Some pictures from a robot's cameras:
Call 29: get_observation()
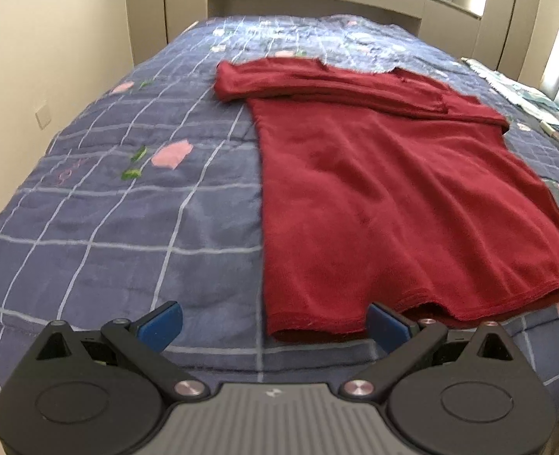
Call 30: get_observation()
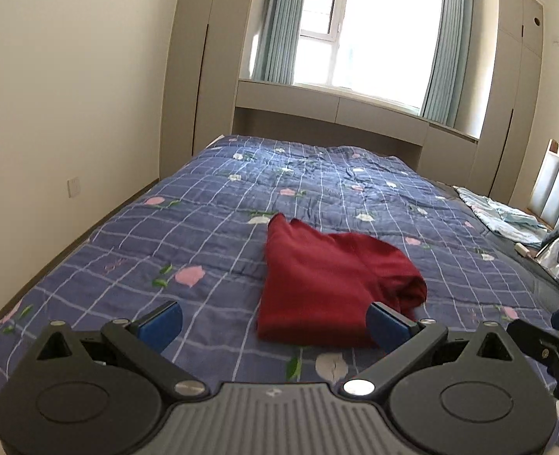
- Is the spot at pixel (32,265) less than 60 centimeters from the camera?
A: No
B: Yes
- A
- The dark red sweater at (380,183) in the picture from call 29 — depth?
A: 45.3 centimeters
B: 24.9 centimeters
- B
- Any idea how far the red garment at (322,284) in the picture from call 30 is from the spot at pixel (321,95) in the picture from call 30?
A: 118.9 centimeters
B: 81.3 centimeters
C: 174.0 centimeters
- C
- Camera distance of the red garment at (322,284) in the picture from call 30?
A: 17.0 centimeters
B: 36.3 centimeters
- B
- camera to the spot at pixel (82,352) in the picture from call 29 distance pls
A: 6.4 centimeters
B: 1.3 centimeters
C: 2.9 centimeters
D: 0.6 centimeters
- A
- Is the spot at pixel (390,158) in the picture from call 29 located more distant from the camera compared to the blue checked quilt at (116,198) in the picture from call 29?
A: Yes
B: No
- A
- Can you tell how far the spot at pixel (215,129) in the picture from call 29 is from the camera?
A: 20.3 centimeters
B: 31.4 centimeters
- B
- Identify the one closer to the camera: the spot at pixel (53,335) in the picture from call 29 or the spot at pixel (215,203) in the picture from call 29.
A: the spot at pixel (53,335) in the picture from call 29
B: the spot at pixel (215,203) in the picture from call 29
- A
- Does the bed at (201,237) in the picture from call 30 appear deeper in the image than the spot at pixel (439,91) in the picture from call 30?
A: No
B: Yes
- A
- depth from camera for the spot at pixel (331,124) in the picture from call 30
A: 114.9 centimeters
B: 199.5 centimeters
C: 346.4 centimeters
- B
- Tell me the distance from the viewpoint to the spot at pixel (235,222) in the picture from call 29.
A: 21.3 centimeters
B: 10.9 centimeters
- A
